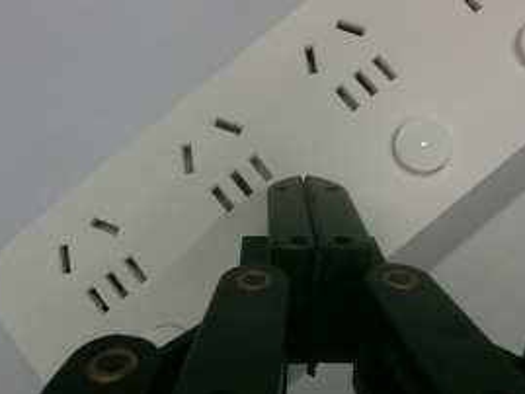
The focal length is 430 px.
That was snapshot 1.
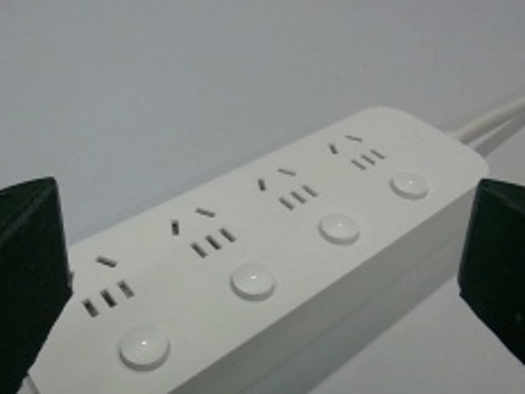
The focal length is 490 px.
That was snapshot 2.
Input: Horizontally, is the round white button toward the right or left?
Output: Left
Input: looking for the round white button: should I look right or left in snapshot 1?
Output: Right
